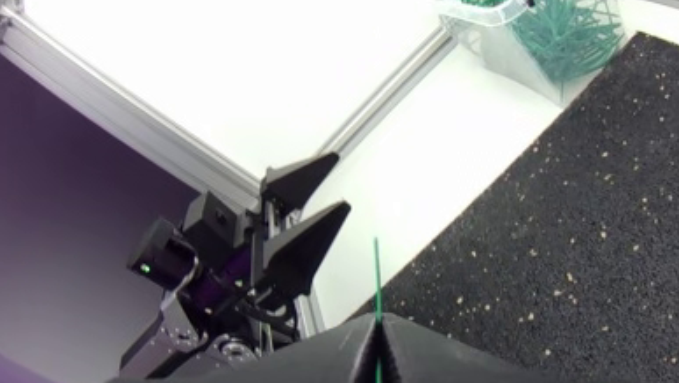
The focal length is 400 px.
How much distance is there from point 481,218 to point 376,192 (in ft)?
0.762

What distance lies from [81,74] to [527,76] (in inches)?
28.07

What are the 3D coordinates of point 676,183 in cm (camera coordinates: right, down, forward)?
(29.6, -1.3, 26.1)

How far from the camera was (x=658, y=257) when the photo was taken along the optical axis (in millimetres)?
247

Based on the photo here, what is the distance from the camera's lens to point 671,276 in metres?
0.230

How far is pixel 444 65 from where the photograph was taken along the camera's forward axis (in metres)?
0.693

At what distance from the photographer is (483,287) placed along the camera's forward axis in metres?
0.374

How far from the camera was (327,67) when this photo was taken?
2.389 ft

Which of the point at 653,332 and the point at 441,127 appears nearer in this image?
the point at 653,332

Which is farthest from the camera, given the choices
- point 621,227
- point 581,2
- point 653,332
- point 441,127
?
point 441,127

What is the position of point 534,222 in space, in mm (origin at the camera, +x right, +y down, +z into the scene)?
(195, 29, 368)

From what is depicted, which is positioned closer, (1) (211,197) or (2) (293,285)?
(2) (293,285)

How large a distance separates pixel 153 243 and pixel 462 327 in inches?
12.21

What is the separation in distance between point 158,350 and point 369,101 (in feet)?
1.858

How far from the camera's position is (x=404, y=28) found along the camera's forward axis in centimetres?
71.6

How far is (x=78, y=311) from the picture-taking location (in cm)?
132.6

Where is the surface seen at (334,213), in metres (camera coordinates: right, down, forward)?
(-0.004, 0.017, 0.319)

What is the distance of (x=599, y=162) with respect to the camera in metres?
0.340

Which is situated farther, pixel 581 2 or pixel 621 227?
pixel 581 2

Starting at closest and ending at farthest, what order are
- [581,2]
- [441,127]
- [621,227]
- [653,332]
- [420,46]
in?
[653,332] → [621,227] → [581,2] → [441,127] → [420,46]

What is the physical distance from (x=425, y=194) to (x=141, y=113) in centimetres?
51.0

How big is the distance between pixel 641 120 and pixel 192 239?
459mm

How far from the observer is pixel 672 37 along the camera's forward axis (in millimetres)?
337
